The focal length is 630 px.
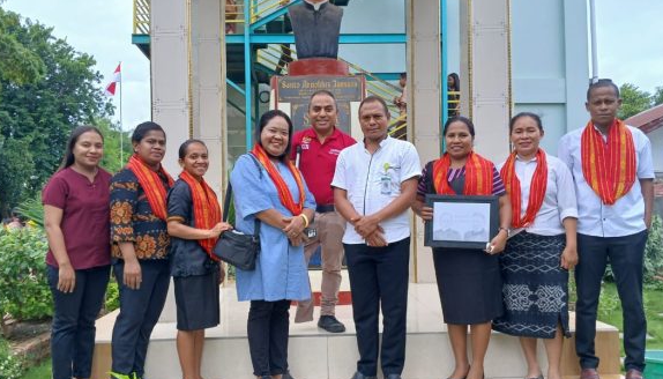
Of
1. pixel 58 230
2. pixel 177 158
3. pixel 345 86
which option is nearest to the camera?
pixel 58 230

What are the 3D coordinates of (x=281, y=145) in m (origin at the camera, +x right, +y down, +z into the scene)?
(-0.29, -0.26, 3.62)

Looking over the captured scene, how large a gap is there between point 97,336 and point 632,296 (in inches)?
127

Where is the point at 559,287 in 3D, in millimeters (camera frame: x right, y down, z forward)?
(1282, 549, 3561)

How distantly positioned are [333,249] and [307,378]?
88 centimetres

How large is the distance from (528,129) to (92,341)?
9.10 feet

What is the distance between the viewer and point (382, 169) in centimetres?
359

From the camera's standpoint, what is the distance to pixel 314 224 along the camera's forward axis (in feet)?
13.7

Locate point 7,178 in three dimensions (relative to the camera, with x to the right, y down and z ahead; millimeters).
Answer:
(-14371, -488, 27524)

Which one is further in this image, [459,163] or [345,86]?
[345,86]

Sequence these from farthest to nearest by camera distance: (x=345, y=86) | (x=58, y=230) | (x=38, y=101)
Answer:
(x=38, y=101) > (x=345, y=86) > (x=58, y=230)

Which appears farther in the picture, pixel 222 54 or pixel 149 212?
pixel 222 54

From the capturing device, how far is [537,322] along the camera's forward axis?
3564 mm

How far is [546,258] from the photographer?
11.7 feet

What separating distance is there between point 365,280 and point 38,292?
3792 mm

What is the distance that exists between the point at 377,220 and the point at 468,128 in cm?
74

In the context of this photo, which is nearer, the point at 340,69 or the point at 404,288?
the point at 404,288

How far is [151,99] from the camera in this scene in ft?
15.2

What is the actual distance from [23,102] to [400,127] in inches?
983

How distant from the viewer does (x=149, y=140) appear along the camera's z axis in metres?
3.55

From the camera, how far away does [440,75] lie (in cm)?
694

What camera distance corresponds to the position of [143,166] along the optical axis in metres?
3.53

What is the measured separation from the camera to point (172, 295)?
448 cm
